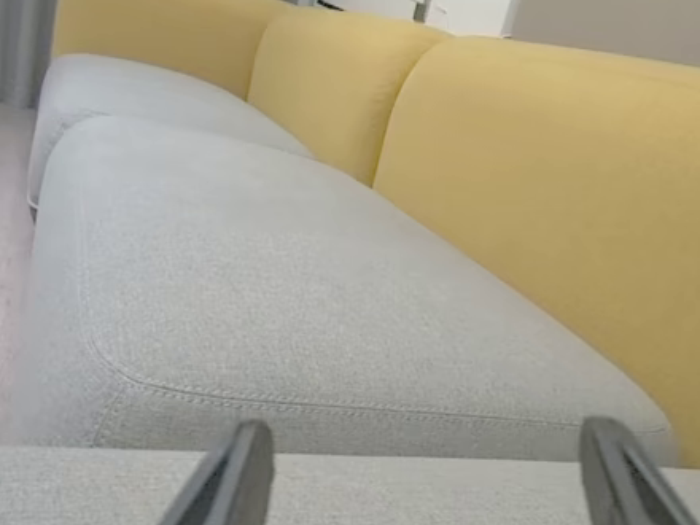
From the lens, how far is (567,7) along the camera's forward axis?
1700 mm

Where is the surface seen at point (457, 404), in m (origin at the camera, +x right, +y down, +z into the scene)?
(0.086, 0.114, 0.609)

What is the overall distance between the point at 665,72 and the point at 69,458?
89.3 cm

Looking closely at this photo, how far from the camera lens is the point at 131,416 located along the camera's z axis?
520mm

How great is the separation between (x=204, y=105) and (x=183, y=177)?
39.79 inches

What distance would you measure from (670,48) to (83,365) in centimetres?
119.4

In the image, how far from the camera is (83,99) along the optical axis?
5.611 ft

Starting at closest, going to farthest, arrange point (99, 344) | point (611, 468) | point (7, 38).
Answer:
point (611, 468)
point (99, 344)
point (7, 38)

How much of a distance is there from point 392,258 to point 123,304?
0.343 metres

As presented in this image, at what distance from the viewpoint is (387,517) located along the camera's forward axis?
34.3cm

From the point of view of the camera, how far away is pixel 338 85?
1.904 metres

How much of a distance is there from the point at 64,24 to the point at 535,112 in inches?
76.65

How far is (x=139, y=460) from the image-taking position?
1.154 ft

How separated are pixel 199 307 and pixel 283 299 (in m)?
0.077

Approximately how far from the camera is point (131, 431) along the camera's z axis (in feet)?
1.698

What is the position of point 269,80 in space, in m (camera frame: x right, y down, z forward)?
(-0.234, -0.536, 2.475)

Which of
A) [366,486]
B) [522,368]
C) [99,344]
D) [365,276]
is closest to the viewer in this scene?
[366,486]

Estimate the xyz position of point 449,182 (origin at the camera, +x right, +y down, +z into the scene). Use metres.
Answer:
(0.173, -0.135, 1.362)

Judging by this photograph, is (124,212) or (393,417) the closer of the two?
(393,417)

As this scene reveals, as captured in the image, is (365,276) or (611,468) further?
(365,276)

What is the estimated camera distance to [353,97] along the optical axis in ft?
5.934

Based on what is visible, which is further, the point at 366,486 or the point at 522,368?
the point at 522,368

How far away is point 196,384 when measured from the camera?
1.763 feet
